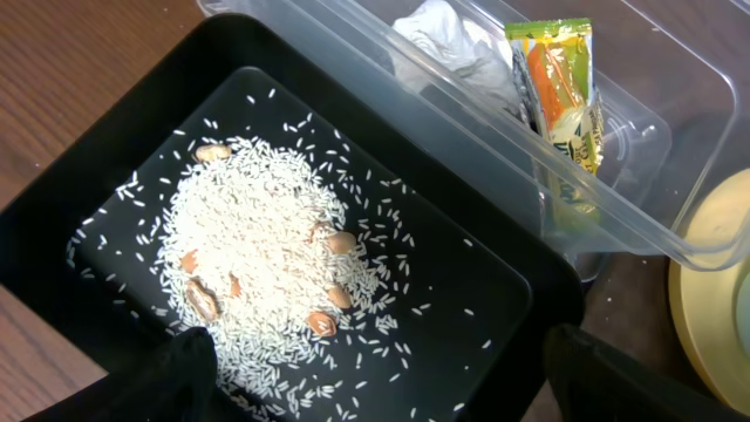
In this image, the shallow black rectangular tub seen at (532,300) sits on the gripper's right.
The shallow black rectangular tub lies ahead of the gripper tips, along the gripper axis, by 0.12 m.
